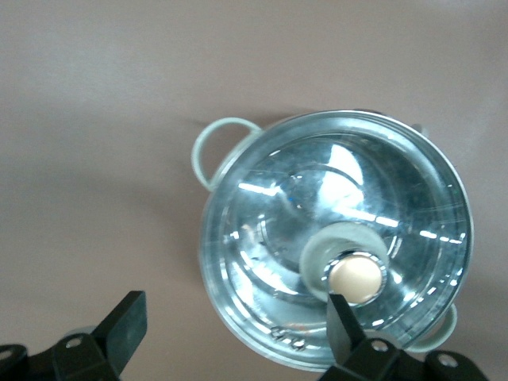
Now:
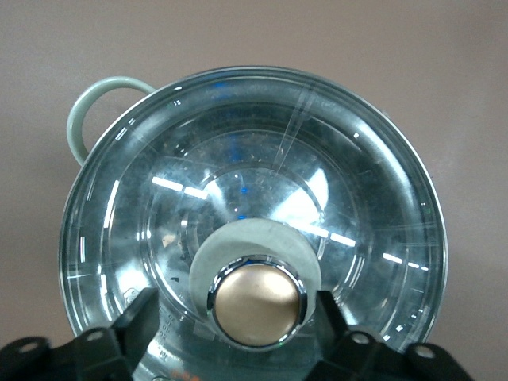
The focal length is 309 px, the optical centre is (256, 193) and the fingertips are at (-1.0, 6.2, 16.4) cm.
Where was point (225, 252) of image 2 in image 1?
[328, 247]
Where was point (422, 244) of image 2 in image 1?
[452, 221]
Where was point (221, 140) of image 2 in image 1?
[287, 153]
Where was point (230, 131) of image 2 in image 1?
[295, 146]
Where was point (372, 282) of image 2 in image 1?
[411, 253]
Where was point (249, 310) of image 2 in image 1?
[352, 284]
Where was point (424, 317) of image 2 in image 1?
[451, 280]
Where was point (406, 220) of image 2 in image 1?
[438, 202]
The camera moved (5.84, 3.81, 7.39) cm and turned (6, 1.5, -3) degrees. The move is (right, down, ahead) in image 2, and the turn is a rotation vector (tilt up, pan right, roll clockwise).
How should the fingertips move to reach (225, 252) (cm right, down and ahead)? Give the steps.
In image 1: (328, 247)
Lens distortion: small
With the camera's turn undone = (328, 247) rotated by (-6, -1.5, 3) degrees = (317, 284)
Disparity in x = 317 - 225 = 92 px
Pixels from centre = 317 - 256 = 61 px
Depth = (focal length · move right - pixels from centre · move ahead) / disparity = (309 · 5.84 - 61 · 7.39) / 92 = (1804.56 - 450.79) / 92 = 1353.77 / 92 = 14.7 cm
Right of the camera = (x - centre x) · depth / focal length = (225 - 256) · 14.7 / 309 = -1.5 cm
Down from the camera = (y - centre y) · depth / focal length = (252 - 193) · 14.7 / 309 = 2.8 cm
From the fingertips = (right, down, depth) - fingertips = (-1.5, 2.8, 14.7) - (-1.0, 6.2, 16.4) = (-0.5, -3.4, -1.7) cm
Between the fingers? no
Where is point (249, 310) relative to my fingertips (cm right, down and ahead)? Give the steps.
In image 1: (352, 284)
Lens distortion: small
With the camera's turn undone = (352, 284) rotated by (-6, -1.5, 3) degrees = (341, 324)
Disparity in x = 341 - 249 = 92 px
Pixels from centre = 341 - 256 = 85 px
Depth = (focal length · move right - pixels from centre · move ahead) / disparity = (309 · 5.84 - 85 · 7.39) / 92 = (1804.56 - 628.15) / 92 = 1176.41 / 92 = 12.8 cm
Right of the camera = (x - centre x) · depth / focal length = (249 - 256) · 12.8 / 309 = -0.3 cm
Down from the camera = (y - centre y) · depth / focal length = (310 - 193) · 12.8 / 309 = 4.8 cm
From the fingertips = (right, down, depth) - fingertips = (-0.3, 4.8, 12.8) - (-1.0, 6.2, 16.4) = (0.7, -1.4, -3.6) cm
Between the fingers? maybe
